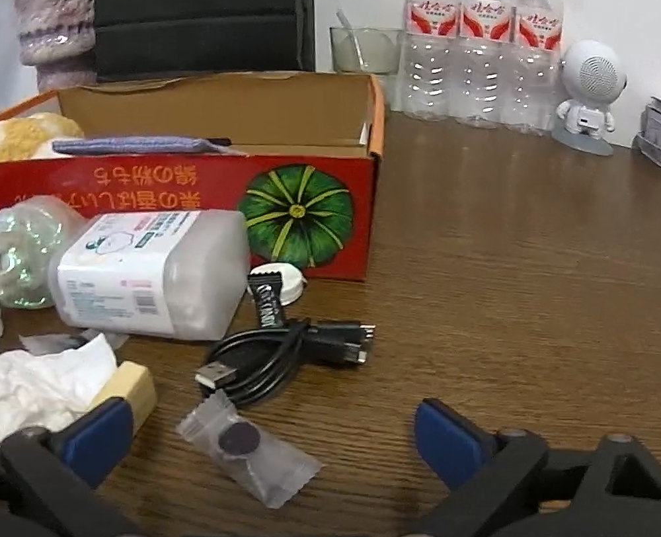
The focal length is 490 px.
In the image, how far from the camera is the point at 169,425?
0.175 meters

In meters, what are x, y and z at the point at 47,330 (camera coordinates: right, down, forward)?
(-0.142, 0.031, 0.217)

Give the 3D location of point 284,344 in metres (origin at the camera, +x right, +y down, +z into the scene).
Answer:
(-0.018, 0.030, 0.189)

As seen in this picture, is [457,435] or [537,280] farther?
[537,280]

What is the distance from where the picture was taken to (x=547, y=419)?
182 millimetres

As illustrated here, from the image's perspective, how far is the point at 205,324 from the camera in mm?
202

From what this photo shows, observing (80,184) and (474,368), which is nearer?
(474,368)

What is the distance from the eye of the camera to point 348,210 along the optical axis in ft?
0.786

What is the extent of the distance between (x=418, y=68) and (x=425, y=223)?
295 millimetres

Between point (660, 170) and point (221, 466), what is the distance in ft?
1.917

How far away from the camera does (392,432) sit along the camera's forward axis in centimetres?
17.9

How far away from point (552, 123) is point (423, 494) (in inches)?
20.89

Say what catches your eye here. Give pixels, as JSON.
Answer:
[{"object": "small clear sachet", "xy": [248, 450]}]

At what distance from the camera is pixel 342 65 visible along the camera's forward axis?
1.761ft

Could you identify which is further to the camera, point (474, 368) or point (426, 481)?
point (474, 368)

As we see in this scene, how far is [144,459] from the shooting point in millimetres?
161

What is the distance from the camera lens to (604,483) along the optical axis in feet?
0.228

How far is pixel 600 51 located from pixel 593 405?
18.02 inches
